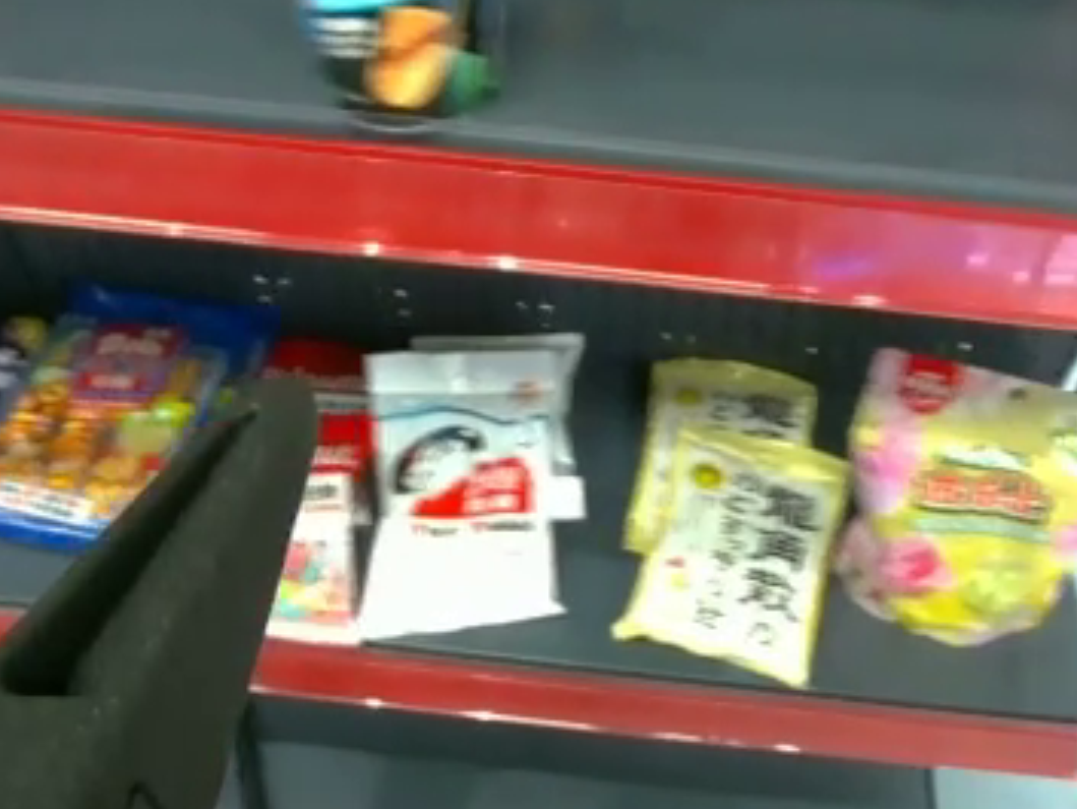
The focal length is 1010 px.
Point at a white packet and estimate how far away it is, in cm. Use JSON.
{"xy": [462, 544], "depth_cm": 71.9}
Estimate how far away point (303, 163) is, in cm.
36.6
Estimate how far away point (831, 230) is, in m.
0.37
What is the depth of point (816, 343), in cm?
83.9
